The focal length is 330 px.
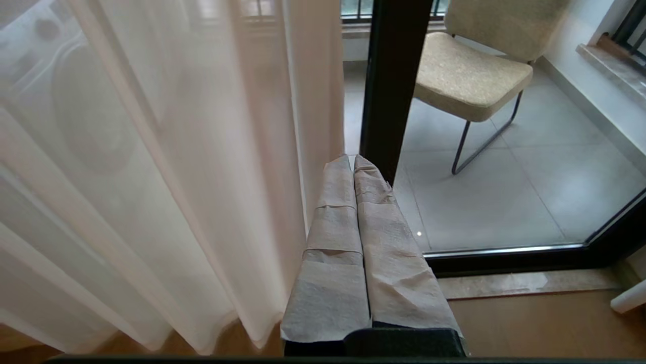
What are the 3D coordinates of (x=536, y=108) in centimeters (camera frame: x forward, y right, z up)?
(170.0, 109.1, 44.9)

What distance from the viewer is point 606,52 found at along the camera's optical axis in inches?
58.05

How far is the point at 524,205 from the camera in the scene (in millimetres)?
1315

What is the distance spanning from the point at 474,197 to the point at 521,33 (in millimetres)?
687

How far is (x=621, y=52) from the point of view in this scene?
4.690 feet

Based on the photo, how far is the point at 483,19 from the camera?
1377 mm

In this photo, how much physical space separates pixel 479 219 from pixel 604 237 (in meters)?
0.387

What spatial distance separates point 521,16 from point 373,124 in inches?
42.50

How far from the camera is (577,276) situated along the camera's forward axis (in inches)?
46.01

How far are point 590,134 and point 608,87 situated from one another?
228mm

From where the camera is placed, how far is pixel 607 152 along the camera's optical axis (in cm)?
149.7

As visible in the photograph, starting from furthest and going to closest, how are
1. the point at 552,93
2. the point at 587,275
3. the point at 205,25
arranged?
the point at 552,93, the point at 587,275, the point at 205,25

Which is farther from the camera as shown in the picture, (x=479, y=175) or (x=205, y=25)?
(x=479, y=175)

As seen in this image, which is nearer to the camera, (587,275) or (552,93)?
(587,275)

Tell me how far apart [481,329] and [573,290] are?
14.73 inches

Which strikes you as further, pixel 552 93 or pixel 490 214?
pixel 552 93

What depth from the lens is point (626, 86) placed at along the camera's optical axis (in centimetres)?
136.8

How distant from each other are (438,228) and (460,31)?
902 millimetres

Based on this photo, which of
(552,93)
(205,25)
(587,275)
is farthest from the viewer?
(552,93)

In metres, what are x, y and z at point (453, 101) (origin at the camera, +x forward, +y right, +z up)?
(1.230, 0.479, 0.346)

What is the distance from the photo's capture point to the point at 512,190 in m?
1.364

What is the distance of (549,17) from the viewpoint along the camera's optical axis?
1.224 metres

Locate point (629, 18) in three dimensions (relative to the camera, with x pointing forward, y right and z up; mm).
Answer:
(1399, 1287, 754)
